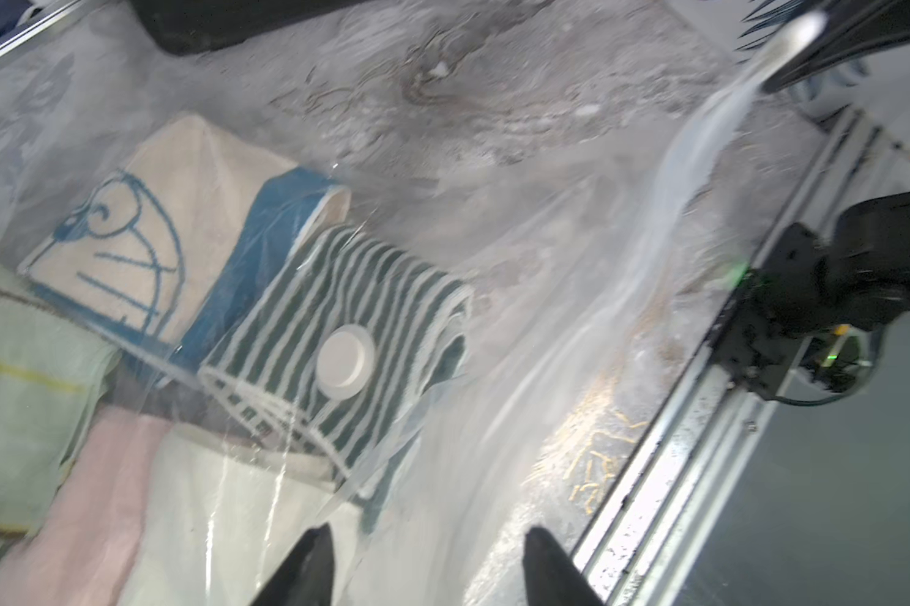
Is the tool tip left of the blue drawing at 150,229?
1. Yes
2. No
2
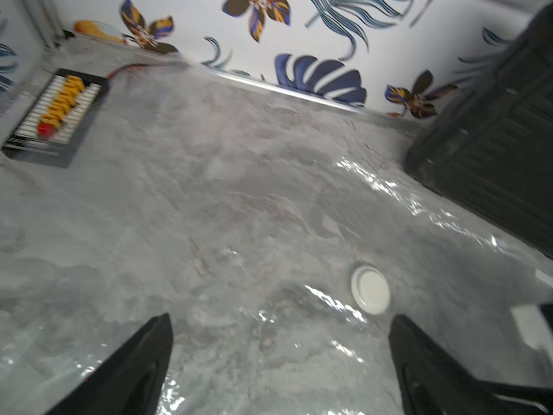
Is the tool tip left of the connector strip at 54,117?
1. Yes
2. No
2
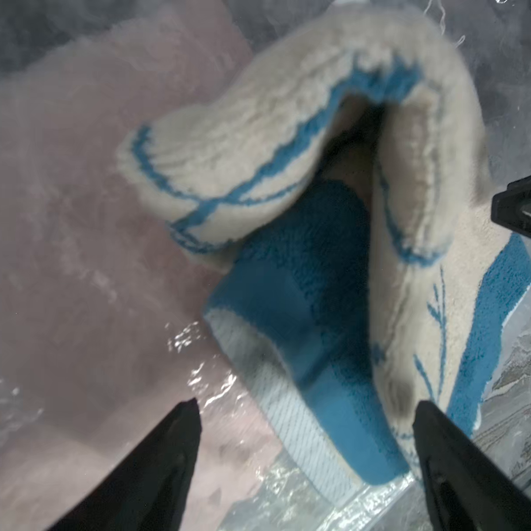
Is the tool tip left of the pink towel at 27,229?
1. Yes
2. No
2
